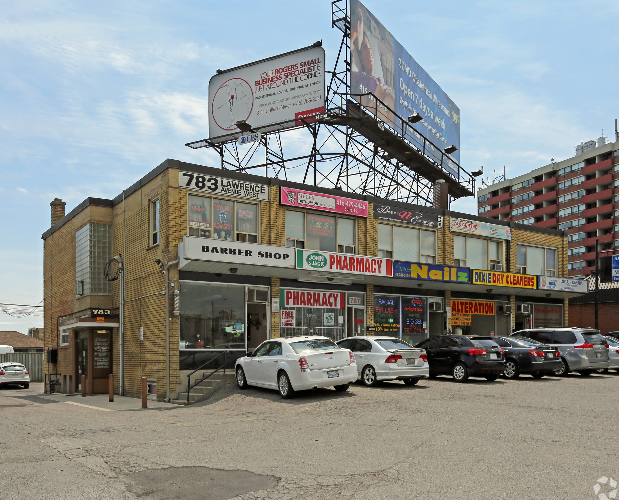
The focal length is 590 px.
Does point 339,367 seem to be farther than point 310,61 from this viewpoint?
No

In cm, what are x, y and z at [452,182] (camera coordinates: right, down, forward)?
(873, -410, 3616)

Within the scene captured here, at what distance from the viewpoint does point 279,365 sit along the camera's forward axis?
1562 cm

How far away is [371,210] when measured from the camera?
2473 cm

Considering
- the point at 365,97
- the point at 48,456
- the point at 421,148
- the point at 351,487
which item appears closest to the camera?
the point at 351,487

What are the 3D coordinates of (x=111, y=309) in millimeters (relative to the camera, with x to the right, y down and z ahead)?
(-8037, 2417, 24045)

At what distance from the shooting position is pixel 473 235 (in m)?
28.6

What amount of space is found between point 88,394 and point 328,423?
50.5ft

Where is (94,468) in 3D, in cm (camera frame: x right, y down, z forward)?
(-297, 301, 817)

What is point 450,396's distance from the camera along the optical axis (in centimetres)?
1475

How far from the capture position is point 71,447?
979 cm

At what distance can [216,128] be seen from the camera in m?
28.8

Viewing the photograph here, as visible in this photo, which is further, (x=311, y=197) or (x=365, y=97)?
(x=365, y=97)

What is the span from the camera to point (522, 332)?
22.8 metres

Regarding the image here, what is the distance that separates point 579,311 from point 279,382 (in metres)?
35.7

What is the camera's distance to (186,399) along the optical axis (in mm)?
18313

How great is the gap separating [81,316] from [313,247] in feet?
32.6

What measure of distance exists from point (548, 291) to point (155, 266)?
64.9ft

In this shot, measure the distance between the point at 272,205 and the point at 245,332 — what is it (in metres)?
4.73

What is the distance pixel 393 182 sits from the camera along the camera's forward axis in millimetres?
31409

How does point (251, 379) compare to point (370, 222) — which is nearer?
point (251, 379)

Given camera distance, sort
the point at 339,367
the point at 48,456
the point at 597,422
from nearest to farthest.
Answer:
the point at 48,456, the point at 597,422, the point at 339,367

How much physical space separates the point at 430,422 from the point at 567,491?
476cm
